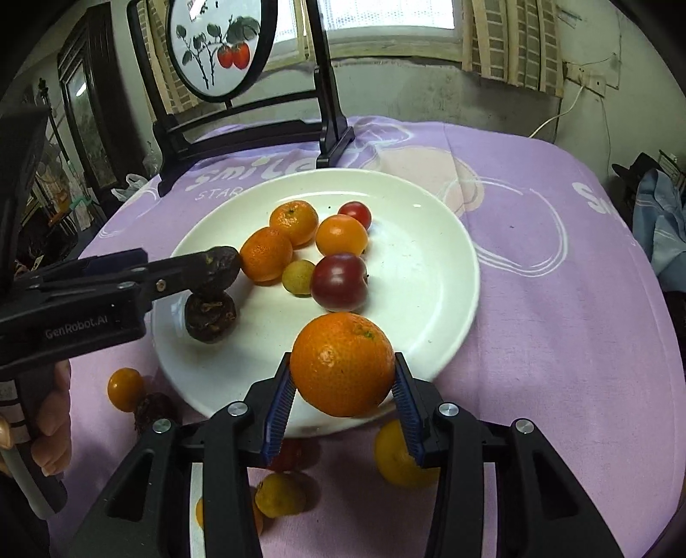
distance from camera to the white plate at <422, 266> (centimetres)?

19.7 cm

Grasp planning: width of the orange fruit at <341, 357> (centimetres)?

4.0 cm

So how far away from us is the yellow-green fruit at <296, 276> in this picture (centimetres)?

18.6 cm

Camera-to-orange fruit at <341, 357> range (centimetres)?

8.9 cm

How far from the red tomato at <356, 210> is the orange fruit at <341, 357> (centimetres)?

15.7 cm

